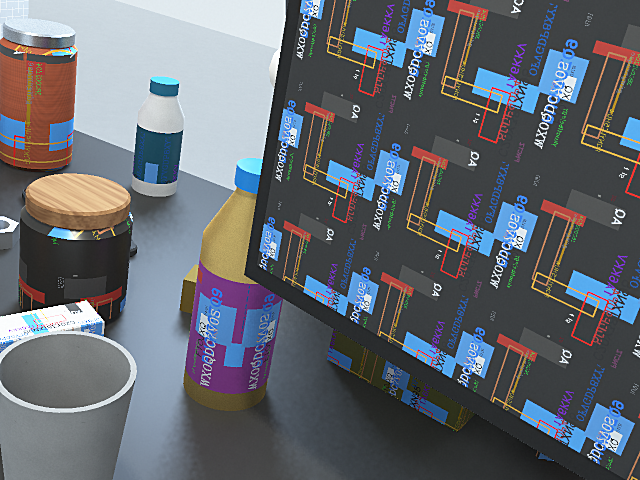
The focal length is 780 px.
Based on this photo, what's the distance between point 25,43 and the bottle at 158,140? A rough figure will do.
162 millimeters
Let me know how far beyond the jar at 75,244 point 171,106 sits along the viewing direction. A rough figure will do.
259 millimeters
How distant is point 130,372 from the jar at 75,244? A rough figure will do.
197 millimeters
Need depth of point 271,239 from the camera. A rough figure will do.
443 millimeters
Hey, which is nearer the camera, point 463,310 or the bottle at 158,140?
point 463,310
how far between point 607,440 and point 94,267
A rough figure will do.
384 millimeters
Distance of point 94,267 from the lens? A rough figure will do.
579 millimeters
